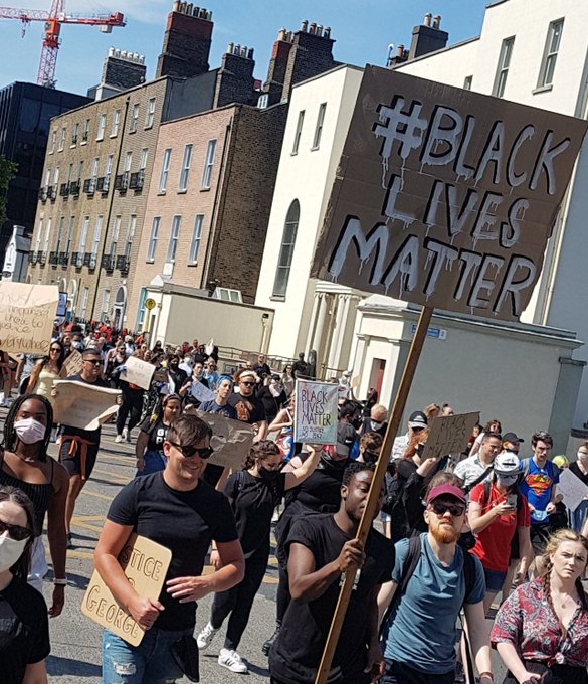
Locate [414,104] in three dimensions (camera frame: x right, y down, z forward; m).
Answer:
(0.57, -1.13, 5.97)

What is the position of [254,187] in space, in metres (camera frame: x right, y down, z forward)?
(-1.45, -5.69, 46.16)

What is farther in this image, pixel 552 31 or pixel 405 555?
pixel 552 31

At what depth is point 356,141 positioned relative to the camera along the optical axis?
19.3 ft

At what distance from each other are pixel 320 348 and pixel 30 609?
33525 millimetres

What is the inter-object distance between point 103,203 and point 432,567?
173 feet

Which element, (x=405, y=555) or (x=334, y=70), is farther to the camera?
(x=334, y=70)

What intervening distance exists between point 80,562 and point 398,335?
717 inches

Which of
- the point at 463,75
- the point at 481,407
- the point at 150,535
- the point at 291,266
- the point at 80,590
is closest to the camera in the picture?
the point at 150,535

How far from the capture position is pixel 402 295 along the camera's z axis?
614 centimetres

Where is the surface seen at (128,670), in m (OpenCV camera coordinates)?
(-0.73, 1.45, 5.52)

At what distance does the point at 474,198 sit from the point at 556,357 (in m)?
24.5

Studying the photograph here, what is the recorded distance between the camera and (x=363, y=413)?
21.5 meters

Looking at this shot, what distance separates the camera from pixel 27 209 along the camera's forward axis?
3100 inches

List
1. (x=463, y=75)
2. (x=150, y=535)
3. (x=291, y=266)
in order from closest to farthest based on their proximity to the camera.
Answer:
(x=150, y=535)
(x=463, y=75)
(x=291, y=266)

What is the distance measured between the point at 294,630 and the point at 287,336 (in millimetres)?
35377

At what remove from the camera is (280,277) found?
42800 mm

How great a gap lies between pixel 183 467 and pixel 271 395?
15777 mm

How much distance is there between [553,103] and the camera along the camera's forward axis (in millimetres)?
30810

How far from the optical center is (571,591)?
659cm

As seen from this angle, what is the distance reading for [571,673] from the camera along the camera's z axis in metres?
6.47

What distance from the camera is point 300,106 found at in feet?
142

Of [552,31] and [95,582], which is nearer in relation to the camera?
[95,582]
